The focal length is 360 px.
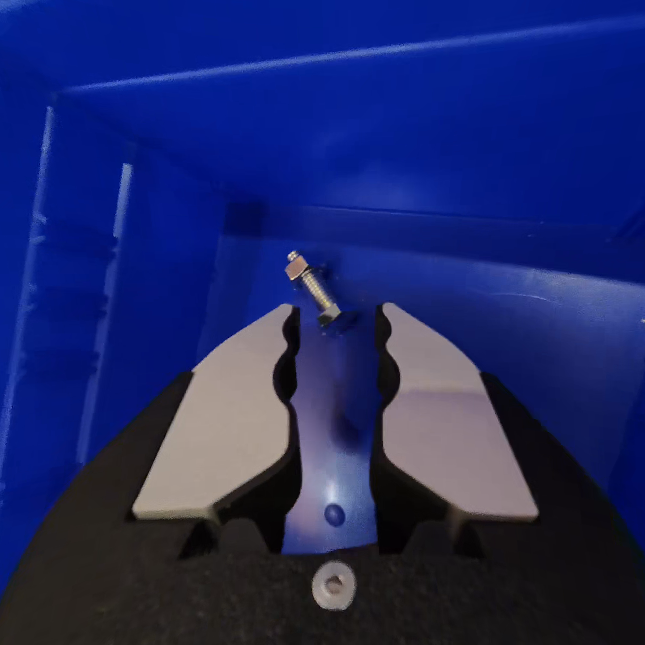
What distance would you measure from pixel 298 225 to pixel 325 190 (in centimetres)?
2.7

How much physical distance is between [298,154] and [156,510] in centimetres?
11.1

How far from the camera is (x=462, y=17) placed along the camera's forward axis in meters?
0.064

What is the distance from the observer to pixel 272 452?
7.2cm

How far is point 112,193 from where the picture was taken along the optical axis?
0.474 feet

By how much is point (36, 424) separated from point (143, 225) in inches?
3.34

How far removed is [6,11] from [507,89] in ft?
0.387

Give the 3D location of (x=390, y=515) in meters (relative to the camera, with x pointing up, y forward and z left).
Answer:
(-0.041, 0.074, -0.015)

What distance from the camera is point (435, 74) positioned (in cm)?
7.7

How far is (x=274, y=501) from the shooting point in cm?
7.1

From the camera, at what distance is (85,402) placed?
0.485 feet

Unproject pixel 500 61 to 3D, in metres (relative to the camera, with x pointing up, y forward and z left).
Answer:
(0.050, 0.070, -0.035)

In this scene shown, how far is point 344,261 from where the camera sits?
0.160 meters

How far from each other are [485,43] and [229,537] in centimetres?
9.8

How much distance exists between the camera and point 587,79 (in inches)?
2.69

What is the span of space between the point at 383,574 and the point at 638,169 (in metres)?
0.109

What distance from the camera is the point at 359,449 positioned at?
151 mm

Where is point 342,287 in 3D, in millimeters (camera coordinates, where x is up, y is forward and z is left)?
(15, 161, -9)
